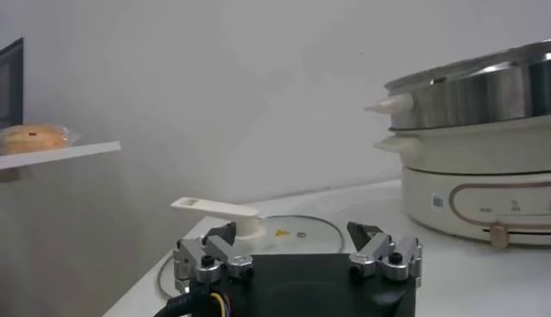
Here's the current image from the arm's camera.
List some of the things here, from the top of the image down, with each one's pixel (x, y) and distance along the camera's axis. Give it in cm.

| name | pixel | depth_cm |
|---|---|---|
| black microwave | [9, 102] | 63.9 |
| metal steamer pot | [485, 114] | 31.1 |
| white electric cooker | [472, 139] | 32.6 |
| packaged bread | [21, 139] | 44.7 |
| white shelf | [16, 160] | 40.4 |

